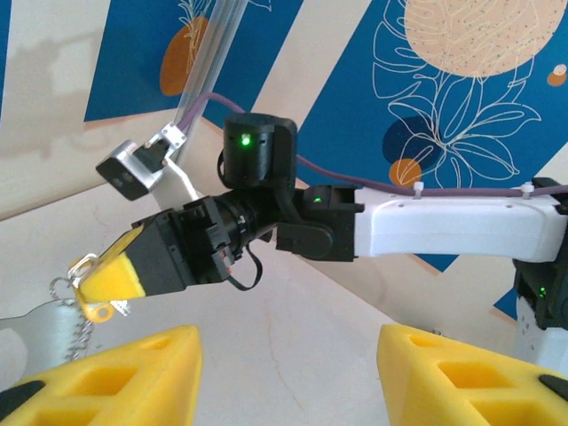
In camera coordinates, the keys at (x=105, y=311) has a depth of 25.3 centimeters.
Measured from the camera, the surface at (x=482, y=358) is 7.1 centimeters away.
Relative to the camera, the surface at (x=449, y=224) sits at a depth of 32.0 centimeters.
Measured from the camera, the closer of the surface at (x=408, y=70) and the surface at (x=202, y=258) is the surface at (x=202, y=258).
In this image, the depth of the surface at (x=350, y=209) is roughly 31.9 centimeters.
